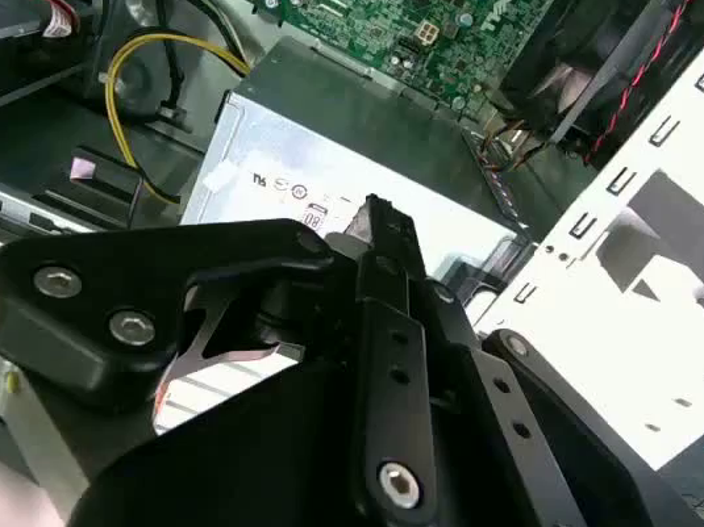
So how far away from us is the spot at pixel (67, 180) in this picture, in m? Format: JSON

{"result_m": 0.222}

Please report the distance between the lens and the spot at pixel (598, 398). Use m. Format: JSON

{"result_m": 0.495}

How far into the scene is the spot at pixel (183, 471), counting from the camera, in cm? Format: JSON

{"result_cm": 6.2}

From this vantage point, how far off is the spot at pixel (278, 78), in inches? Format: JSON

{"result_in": 9.5}

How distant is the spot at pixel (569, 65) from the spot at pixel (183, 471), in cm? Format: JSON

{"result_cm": 22.1}

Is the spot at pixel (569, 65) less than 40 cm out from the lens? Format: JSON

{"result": true}

